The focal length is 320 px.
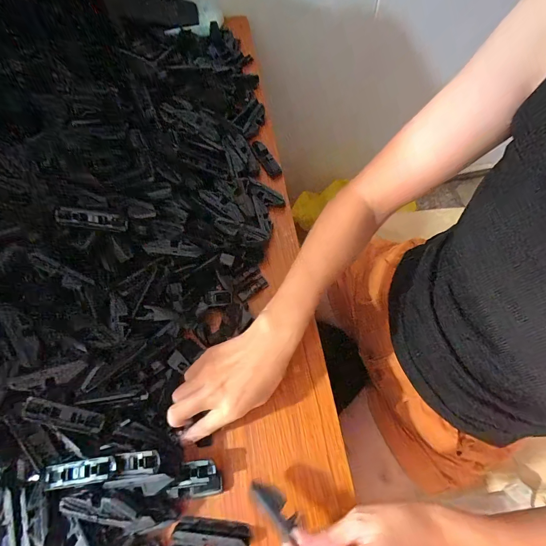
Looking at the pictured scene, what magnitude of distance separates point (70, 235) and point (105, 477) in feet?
0.831

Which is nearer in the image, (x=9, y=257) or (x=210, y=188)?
(x=9, y=257)

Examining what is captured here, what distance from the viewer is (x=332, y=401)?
0.354m

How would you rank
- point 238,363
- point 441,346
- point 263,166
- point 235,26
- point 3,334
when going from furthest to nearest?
point 235,26 → point 263,166 → point 441,346 → point 3,334 → point 238,363

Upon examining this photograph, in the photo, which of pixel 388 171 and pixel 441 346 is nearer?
pixel 388 171

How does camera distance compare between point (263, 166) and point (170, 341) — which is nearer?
point (170, 341)

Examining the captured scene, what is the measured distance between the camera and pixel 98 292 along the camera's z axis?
0.365 metres

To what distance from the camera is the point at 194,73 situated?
45.6 cm

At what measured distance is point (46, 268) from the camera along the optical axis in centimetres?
35.2

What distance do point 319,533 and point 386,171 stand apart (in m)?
0.322

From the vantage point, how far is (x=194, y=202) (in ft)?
1.372

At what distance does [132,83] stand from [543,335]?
53.0cm

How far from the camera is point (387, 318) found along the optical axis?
0.490 metres

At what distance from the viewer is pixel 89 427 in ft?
1.046

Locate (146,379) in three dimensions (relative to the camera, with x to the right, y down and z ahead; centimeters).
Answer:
(-13.9, 11.7, 35.0)

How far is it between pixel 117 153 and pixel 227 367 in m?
0.291

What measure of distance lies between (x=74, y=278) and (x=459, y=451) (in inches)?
20.93

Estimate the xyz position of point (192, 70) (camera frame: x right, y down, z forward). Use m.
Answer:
(-0.114, -0.288, 0.455)

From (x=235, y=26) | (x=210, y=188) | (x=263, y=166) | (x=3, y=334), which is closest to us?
(x=3, y=334)

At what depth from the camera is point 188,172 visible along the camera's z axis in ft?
1.386

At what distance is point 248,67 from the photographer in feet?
1.852

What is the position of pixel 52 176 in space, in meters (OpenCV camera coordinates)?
(-0.253, -0.110, 0.366)

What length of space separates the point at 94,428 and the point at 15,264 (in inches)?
7.63
